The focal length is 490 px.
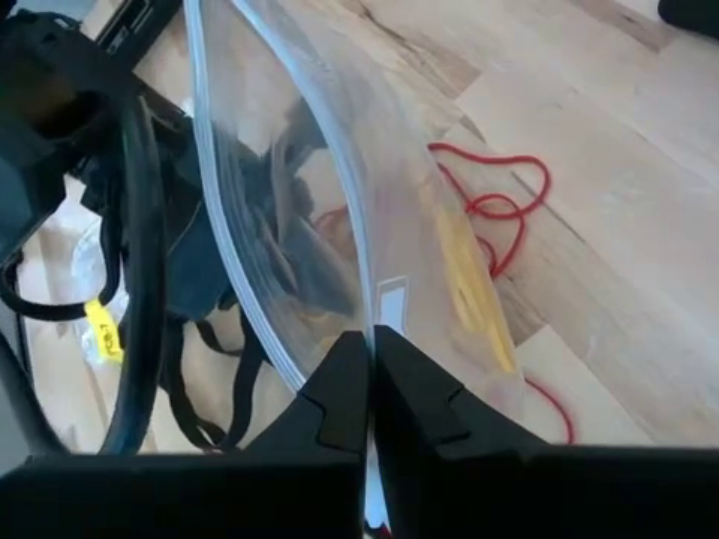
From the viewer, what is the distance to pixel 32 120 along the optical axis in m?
0.146

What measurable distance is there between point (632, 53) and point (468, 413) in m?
0.247

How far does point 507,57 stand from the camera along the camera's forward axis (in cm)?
28.0

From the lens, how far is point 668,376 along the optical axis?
0.680ft

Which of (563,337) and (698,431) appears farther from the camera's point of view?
(563,337)

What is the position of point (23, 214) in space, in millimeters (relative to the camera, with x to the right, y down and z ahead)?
(-102, -17, 139)

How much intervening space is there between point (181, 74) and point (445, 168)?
0.992ft

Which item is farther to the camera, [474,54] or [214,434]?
[214,434]

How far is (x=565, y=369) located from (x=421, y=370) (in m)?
0.169

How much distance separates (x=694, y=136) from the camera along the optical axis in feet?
0.736

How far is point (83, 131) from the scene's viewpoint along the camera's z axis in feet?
0.574

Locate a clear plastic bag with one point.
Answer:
[294, 225]

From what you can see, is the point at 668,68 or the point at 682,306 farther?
the point at 668,68

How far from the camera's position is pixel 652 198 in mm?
226

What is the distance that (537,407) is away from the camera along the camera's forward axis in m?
0.228

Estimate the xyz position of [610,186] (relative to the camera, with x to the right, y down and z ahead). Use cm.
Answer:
(11.6, -3.9, 23.6)

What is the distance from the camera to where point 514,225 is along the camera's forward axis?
10.02 inches

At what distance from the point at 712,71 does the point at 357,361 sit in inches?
9.23
